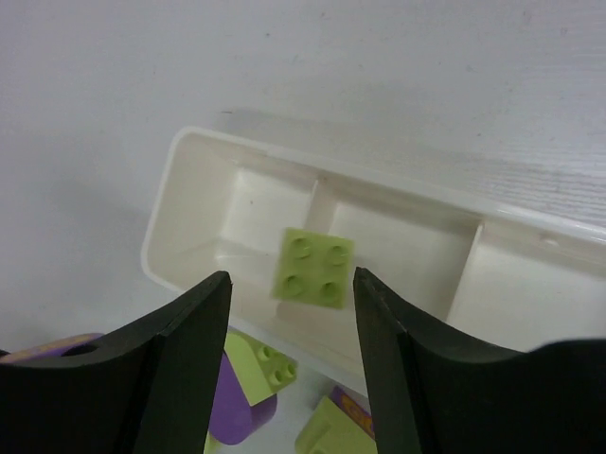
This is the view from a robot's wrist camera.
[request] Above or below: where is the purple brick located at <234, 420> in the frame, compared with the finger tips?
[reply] Below
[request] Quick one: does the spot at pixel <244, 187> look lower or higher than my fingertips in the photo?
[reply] Higher
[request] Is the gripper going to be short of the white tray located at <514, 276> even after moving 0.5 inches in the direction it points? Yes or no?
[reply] Yes
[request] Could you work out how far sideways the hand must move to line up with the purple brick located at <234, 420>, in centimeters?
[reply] 3.9 left
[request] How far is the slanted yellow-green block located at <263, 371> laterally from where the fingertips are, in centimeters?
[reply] 2.0 left
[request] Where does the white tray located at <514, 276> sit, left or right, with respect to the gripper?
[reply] right
